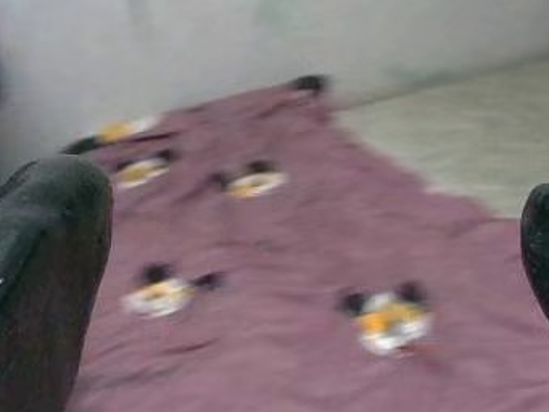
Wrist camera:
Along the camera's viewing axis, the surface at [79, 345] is 9.0 centimetres out.
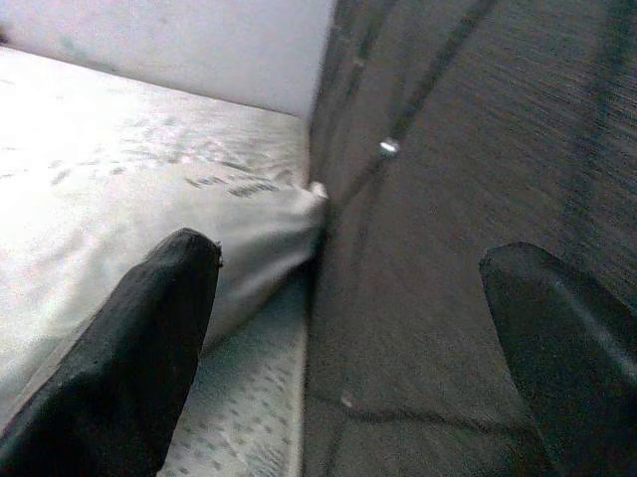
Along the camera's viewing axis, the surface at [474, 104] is 21.3 centimetres out.
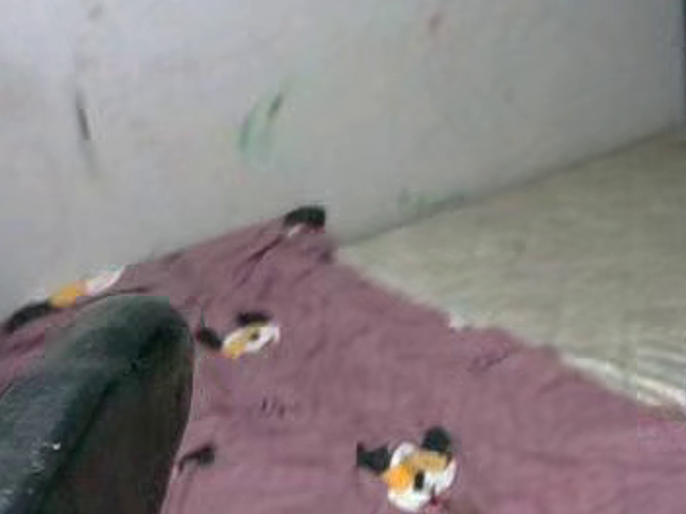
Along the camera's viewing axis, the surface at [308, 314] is 119.6 centimetres out.
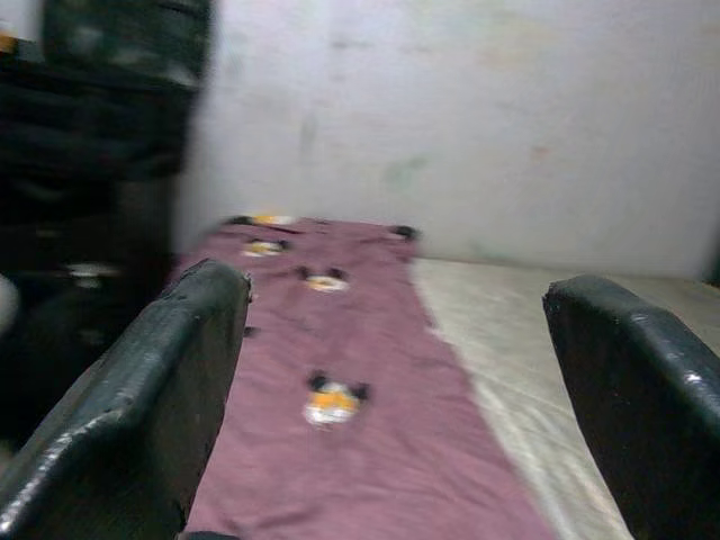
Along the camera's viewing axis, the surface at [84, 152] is 94.0 centimetres out.
